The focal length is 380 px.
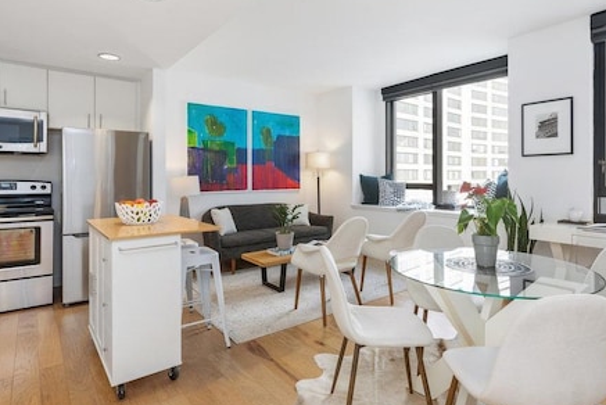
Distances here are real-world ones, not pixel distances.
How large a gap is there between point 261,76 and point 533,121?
3290 millimetres

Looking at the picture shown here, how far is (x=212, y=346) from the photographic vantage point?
9.02 ft

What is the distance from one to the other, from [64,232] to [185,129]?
6.50 feet

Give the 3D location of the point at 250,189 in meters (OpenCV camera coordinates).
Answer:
(-0.75, -0.18, 5.55)

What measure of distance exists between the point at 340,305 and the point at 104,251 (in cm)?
142

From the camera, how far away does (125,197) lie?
3975 mm

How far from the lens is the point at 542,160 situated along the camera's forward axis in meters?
3.60

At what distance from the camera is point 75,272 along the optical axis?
3.66 meters

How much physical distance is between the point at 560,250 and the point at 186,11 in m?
3.46

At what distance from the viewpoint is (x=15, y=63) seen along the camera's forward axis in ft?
12.3

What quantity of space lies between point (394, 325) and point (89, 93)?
3.91 meters

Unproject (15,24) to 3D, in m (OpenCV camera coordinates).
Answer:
(-2.11, -1.31, 2.89)

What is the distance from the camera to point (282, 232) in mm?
3974

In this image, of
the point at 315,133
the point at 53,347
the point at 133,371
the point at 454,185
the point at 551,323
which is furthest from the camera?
the point at 315,133

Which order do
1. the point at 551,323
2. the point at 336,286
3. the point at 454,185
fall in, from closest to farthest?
the point at 551,323
the point at 336,286
the point at 454,185

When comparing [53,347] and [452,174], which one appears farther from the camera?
[452,174]

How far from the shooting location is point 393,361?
2.50 metres

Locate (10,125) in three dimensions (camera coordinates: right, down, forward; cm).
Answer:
(-272, -71, 363)

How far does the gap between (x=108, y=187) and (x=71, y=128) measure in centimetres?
64

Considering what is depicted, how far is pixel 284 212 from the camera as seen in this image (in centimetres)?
410

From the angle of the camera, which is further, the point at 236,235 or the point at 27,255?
the point at 236,235

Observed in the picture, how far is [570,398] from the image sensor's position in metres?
1.20

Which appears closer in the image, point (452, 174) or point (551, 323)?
point (551, 323)
